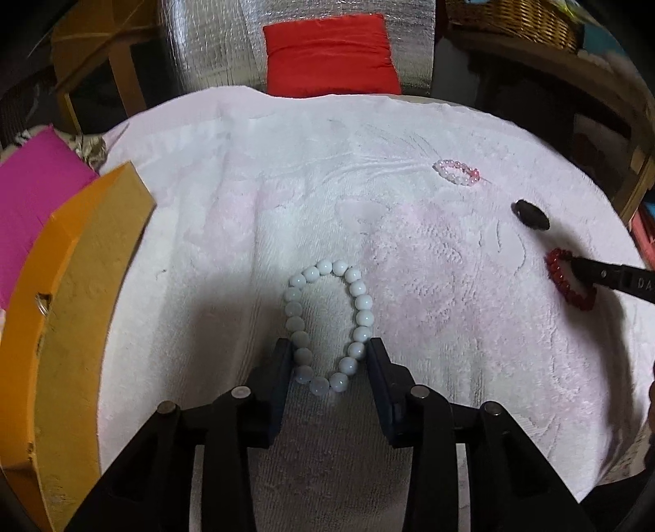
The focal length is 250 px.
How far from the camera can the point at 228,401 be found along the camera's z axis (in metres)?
0.07

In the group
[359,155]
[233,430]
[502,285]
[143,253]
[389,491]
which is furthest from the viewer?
[359,155]

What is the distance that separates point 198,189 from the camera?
9.23 inches

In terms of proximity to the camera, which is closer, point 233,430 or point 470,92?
point 233,430

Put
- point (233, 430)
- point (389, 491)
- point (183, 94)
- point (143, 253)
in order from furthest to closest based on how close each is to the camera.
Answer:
1. point (183, 94)
2. point (143, 253)
3. point (389, 491)
4. point (233, 430)

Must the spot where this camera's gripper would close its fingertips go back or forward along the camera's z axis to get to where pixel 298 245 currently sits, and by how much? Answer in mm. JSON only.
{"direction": "forward", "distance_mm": 37}

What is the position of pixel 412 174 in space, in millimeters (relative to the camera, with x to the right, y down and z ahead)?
(80, -100, 211)

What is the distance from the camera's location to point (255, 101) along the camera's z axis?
42.5cm

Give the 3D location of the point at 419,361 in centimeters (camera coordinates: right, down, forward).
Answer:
(4.7, 4.1, 11.8)

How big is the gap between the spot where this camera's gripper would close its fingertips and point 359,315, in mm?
24

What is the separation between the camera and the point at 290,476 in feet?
0.30

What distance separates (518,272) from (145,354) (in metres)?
0.27

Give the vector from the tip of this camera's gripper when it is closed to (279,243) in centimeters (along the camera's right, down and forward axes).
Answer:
(-3.2, -6.1, 4.0)

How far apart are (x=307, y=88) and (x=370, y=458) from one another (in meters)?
0.77

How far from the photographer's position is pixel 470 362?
0.11 m

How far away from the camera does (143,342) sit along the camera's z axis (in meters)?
0.14

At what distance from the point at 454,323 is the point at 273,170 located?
0.21 metres

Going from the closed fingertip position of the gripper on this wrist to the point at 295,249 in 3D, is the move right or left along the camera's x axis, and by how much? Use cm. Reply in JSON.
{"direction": "left", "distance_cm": 2.0}

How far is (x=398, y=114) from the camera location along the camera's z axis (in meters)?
0.33

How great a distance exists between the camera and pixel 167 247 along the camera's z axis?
0.19 meters

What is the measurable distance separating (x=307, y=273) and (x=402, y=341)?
68mm

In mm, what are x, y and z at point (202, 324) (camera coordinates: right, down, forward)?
(-77, 27, 142)

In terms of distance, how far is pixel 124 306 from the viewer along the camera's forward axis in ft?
0.52

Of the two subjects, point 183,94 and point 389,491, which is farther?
point 183,94

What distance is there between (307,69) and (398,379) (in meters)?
0.79

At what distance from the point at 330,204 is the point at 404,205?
0.190 ft

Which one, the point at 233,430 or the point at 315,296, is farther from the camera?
the point at 315,296
